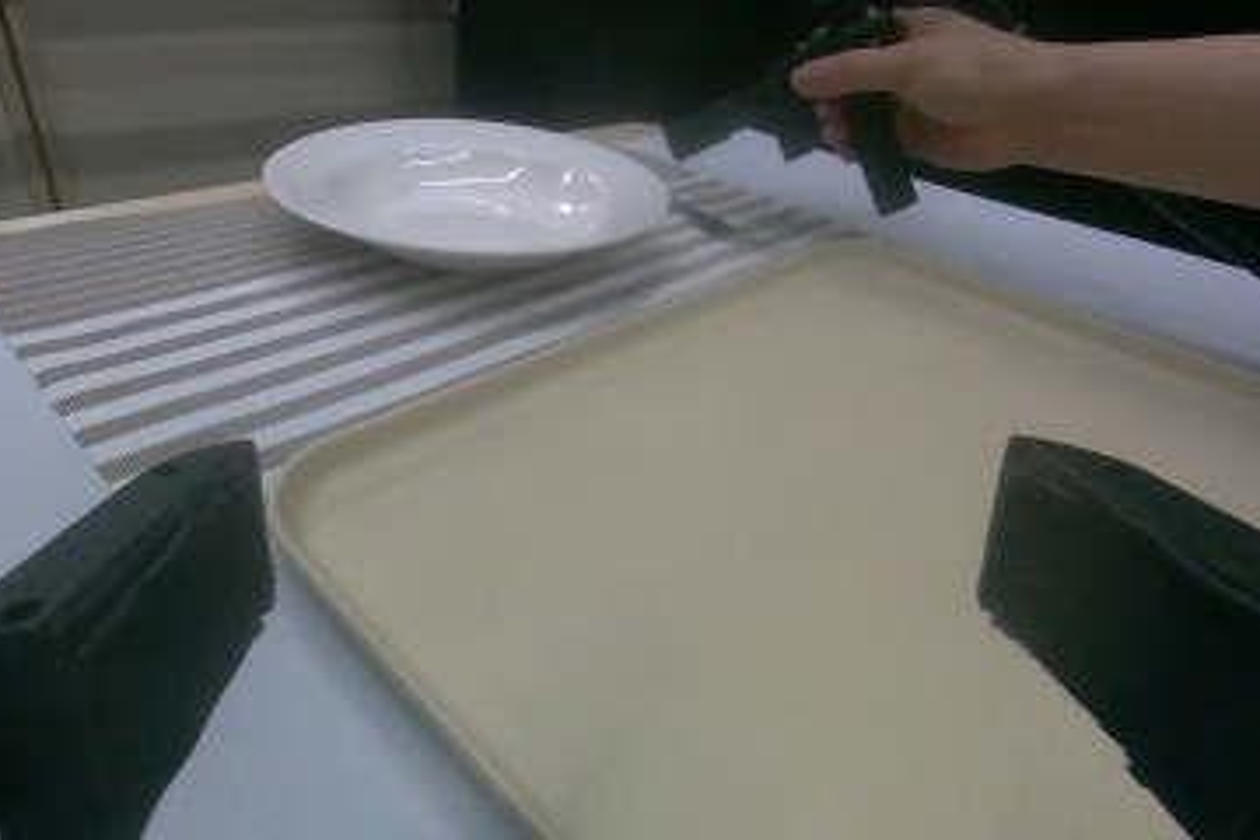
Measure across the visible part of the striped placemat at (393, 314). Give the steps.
True span ≈ 35.7 cm
Edge pixels: (25, 365), (760, 264)
Span in the image = √((760 − 25)² + (365 − 264)²) = 742 px
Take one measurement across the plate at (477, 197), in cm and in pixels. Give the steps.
True span ≈ 20.2 cm
Edge pixels: (274, 196), (666, 196)
Span in the image = 666 − 274 = 392 px
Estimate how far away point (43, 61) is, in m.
1.248
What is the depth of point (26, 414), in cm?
26.4
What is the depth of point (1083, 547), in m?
0.074
